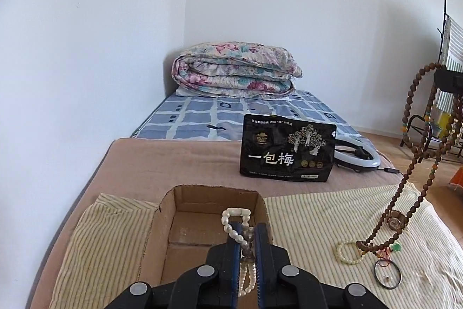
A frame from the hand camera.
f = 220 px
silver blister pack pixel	not in frame
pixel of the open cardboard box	(x=161, y=250)
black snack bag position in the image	(x=287, y=152)
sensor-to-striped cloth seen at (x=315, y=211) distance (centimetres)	44.8
